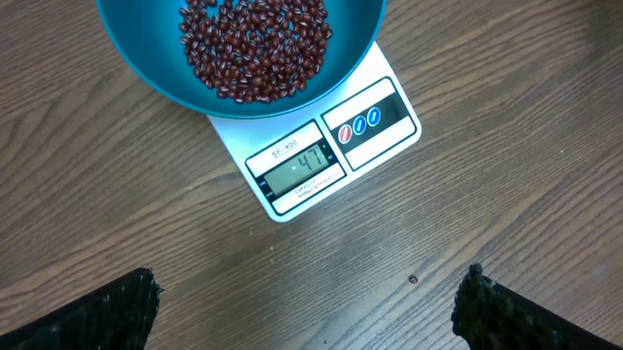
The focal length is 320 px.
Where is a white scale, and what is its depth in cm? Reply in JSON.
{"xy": [306, 151], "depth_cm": 26.4}
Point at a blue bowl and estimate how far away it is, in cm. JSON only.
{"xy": [141, 20], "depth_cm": 20.6}
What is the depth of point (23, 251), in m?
0.265
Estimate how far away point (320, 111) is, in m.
0.261
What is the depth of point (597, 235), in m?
0.300
